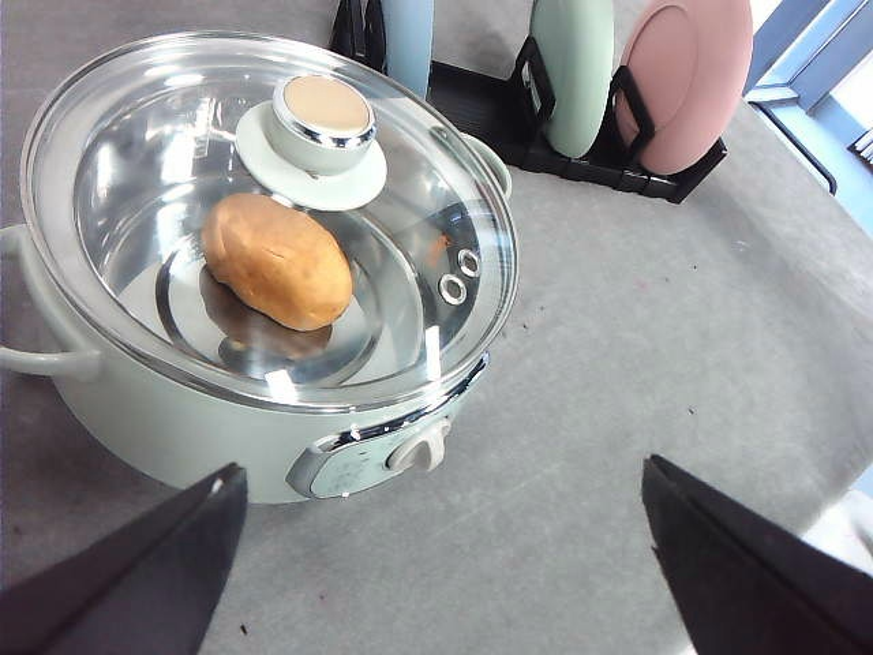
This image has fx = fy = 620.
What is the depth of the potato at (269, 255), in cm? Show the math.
Physical size ≈ 9.0 cm
Edge pixels: (207, 220), (349, 300)
Apparent size = √((349 - 207)² + (300 - 220)²) = 163 px
Depth = focal length × physical size / apparent size = 620 × 9.0 / 163 = 34.2 cm
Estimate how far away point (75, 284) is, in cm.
25.5
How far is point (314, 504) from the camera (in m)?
0.377
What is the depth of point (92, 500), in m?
0.333
